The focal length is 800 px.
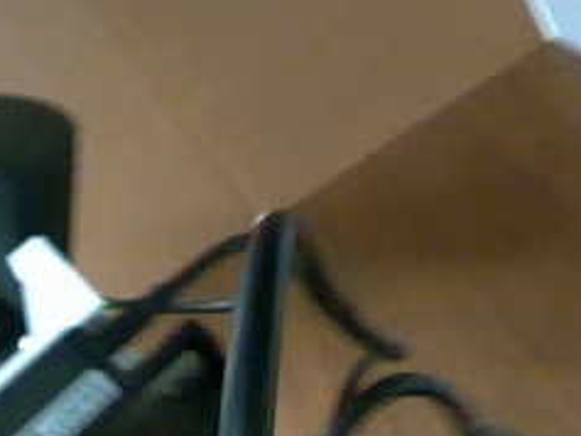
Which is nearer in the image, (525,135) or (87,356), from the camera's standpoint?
(87,356)

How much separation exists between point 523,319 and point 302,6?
1.460 ft

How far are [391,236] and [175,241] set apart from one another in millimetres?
292

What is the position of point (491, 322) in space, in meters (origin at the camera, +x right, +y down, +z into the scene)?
(0.170, 0.089, 0.690)

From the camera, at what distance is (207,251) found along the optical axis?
1006 mm

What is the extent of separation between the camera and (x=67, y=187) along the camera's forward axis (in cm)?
30.0

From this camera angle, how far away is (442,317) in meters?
0.725

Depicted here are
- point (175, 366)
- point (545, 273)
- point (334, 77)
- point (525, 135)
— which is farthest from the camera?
point (334, 77)

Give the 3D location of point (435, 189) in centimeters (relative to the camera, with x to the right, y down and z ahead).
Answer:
(15.7, -3.1, 88.1)

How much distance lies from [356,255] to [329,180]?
6.92 inches

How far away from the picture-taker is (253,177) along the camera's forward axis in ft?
3.248

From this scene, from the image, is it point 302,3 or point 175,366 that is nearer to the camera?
point 175,366

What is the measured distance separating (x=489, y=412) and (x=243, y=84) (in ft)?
1.596

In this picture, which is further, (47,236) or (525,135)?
(525,135)

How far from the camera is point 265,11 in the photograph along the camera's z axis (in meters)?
0.906

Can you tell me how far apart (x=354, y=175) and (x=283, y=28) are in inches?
7.96

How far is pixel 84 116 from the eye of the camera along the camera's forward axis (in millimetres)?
910

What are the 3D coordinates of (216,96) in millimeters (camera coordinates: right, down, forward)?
(-88, -143, 935)

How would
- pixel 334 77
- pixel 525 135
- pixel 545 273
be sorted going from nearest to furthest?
pixel 545 273 → pixel 525 135 → pixel 334 77

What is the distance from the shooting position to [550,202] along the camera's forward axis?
0.764 meters

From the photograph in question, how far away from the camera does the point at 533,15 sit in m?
0.986

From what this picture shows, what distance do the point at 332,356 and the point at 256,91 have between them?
345mm

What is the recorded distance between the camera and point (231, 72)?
92.6cm
